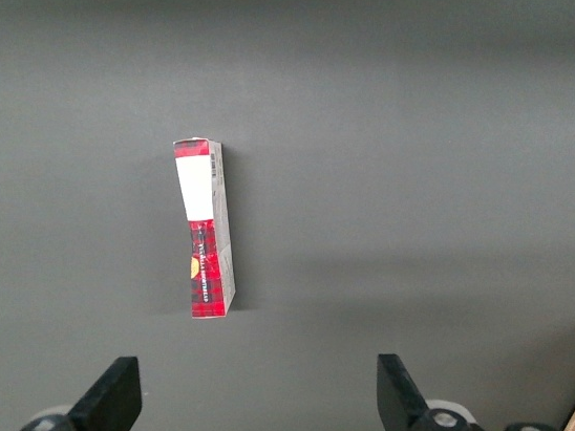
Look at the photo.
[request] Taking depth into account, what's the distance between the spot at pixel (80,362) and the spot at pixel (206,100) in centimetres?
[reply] 40.4 cm.
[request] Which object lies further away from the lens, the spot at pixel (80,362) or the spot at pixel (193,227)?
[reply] The spot at pixel (80,362).
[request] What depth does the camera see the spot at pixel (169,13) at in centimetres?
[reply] 49.9 cm.
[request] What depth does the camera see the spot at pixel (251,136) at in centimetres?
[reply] 51.9 cm.
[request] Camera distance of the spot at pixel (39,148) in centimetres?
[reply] 51.9 cm.
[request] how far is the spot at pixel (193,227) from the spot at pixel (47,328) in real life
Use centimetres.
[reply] 27.3 cm.
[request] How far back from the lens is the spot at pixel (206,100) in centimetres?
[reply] 51.3 cm.
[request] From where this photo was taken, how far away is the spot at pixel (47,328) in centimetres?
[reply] 55.4 cm.
